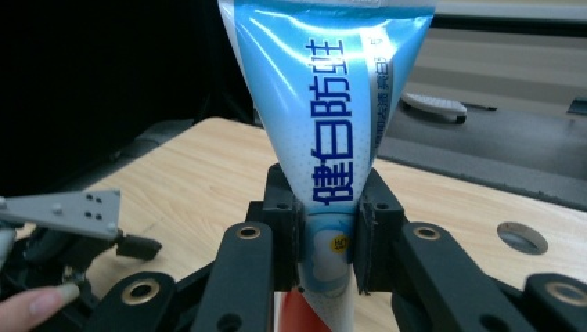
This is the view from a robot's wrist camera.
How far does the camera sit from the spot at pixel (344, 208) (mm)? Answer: about 83 millimeters
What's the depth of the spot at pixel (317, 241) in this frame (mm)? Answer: about 85 millimeters
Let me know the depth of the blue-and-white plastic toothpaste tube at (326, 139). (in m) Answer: about 0.078 meters
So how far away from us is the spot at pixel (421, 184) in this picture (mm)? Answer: about 434 millimeters
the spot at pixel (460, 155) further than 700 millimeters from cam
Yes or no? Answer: yes
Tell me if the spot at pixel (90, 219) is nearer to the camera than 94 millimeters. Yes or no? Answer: no
